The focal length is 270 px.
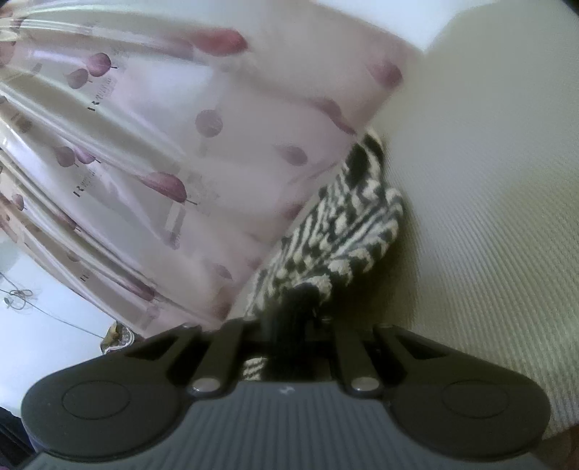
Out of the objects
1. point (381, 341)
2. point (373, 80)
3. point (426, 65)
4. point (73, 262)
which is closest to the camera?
point (381, 341)

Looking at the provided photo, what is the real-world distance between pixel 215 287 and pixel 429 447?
1010 millimetres

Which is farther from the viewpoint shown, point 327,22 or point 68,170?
point 68,170

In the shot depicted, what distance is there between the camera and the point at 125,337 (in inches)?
45.53

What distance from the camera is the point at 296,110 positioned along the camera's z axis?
571mm

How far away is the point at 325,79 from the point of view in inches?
19.38

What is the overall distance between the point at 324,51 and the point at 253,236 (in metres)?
0.544

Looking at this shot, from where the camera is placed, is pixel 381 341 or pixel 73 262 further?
pixel 73 262

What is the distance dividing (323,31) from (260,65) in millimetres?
155

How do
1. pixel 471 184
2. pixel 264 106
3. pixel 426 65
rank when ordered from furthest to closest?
pixel 264 106 > pixel 426 65 > pixel 471 184

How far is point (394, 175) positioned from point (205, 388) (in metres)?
0.307

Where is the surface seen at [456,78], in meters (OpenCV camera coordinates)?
(0.216, -0.212, 0.247)

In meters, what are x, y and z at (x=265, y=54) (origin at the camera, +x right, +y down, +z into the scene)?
(-0.049, -0.394, 0.461)

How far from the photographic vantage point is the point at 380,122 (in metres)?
0.467

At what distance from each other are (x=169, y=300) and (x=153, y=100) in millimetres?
761

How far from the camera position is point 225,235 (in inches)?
33.20

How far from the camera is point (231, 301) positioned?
3.362 feet

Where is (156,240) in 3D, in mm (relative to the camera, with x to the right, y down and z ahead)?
(-485, -10, 910)

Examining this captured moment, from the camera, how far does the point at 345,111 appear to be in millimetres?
537

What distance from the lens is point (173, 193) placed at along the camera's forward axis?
679 millimetres

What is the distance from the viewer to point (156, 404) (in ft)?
0.151

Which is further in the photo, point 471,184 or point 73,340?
point 73,340

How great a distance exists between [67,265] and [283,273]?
4.647 ft
